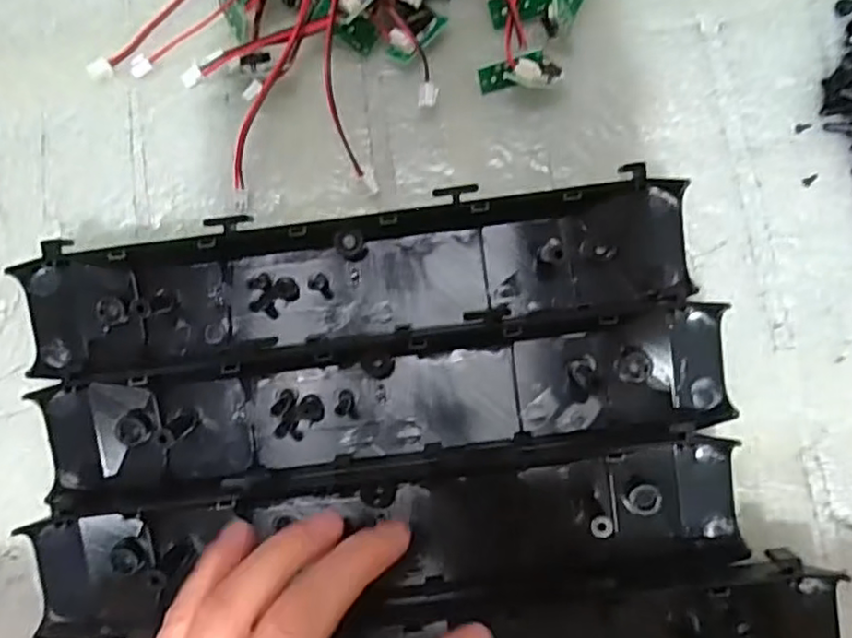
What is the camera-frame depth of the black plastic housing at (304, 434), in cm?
25.4
